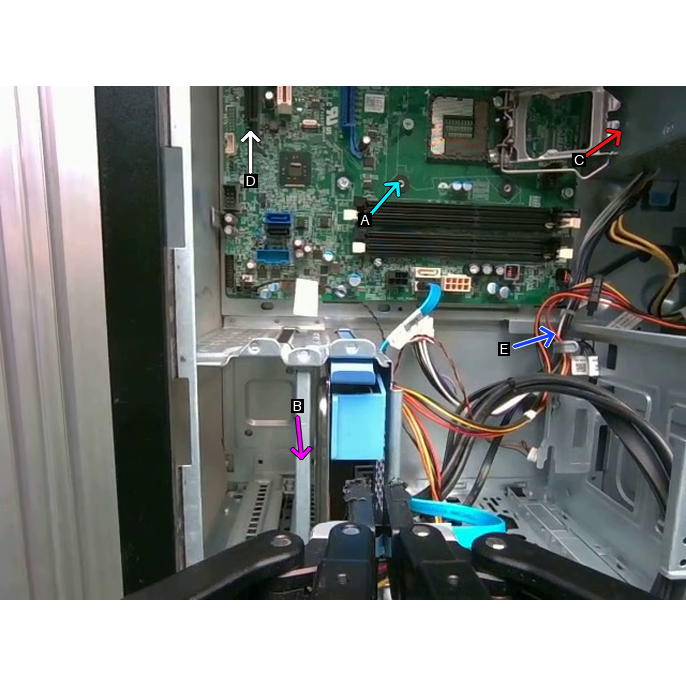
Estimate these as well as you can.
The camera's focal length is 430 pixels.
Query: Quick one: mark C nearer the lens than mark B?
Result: No
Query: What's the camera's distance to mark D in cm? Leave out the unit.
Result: 28.2
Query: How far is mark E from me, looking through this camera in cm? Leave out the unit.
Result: 29.8
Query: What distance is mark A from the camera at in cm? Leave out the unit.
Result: 29.1
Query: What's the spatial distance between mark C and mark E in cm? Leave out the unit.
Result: 13.6
